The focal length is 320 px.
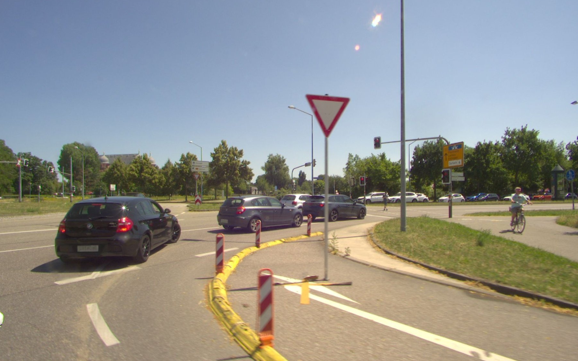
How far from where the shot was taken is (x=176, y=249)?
836 cm

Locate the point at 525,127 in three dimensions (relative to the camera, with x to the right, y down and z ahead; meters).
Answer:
(43.65, -9.43, 59.58)

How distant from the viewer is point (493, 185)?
67854 mm

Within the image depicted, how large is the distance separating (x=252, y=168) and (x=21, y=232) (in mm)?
46000

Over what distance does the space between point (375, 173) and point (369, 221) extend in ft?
116

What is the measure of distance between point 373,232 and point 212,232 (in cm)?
616

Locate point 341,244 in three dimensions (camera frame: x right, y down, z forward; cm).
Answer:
(156, 184, 940)

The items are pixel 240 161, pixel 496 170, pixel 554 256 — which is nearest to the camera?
pixel 554 256

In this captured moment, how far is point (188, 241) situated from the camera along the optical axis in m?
9.76

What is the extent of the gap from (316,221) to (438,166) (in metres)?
43.4

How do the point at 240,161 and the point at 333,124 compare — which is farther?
the point at 240,161

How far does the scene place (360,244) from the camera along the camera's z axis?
945 cm

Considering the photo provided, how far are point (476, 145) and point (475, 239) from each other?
182 feet

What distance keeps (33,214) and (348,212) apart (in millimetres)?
18062

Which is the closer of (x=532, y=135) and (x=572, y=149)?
(x=532, y=135)

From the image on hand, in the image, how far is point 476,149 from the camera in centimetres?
5815

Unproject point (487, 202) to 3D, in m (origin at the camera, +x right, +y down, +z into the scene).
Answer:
(27.75, 2.91, 44.73)

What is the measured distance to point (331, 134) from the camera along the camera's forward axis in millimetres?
5719

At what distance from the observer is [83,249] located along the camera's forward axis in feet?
20.2

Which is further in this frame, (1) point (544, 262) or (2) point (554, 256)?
(2) point (554, 256)

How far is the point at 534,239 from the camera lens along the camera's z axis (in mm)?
11279

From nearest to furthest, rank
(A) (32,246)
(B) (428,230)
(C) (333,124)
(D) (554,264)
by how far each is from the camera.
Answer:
(C) (333,124) → (D) (554,264) → (A) (32,246) → (B) (428,230)

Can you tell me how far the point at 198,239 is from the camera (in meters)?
10.2
